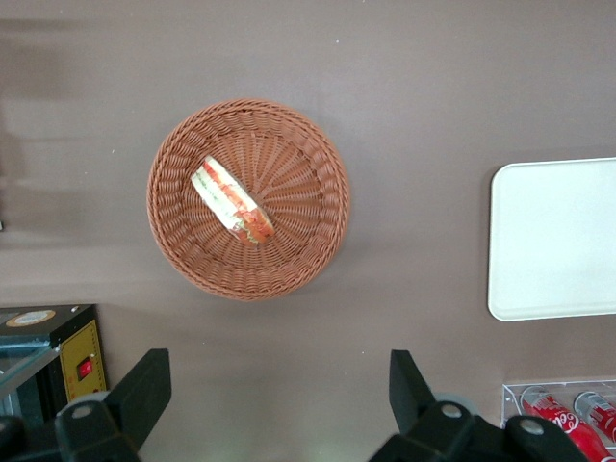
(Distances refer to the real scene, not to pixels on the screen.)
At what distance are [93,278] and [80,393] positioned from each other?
17.6cm

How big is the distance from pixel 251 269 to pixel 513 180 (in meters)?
0.445

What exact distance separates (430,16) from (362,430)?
69.8cm

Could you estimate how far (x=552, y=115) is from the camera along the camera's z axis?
584 millimetres

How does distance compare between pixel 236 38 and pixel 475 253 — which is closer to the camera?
pixel 236 38

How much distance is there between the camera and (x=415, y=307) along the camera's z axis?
63.6 centimetres

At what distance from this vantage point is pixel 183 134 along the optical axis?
52.6 cm

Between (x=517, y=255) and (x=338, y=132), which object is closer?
(x=338, y=132)

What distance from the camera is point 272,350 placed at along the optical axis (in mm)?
645

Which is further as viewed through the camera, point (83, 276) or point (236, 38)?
point (83, 276)

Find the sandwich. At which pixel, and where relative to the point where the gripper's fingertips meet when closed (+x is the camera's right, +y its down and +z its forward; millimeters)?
(233,201), offset (-89, -97, 324)

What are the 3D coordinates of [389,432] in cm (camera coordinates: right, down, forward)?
(14.4, 35.9, 67.8)

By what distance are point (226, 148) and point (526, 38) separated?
1.591 ft

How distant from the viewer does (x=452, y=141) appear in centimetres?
58.8

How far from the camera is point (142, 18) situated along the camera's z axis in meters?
0.547

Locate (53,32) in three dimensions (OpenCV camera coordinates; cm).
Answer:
(-37.8, -30.0, 54.7)

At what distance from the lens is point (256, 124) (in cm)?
55.7

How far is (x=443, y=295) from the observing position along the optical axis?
633 millimetres

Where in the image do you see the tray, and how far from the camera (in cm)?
[554,241], 61.9 cm

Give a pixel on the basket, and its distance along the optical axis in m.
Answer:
(309, 184), 0.585 m
